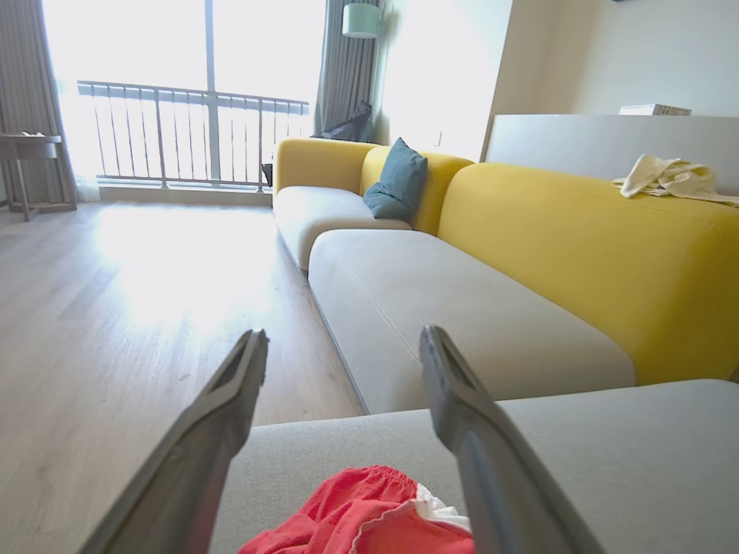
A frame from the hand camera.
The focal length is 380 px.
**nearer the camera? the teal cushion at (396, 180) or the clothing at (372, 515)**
the clothing

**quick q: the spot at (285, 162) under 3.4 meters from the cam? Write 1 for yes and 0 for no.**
1

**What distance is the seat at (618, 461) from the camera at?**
51.2 centimeters

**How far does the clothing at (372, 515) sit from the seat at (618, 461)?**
39.2 centimeters

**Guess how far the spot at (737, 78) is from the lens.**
115.0 centimeters

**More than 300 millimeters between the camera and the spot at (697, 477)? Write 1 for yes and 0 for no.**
1

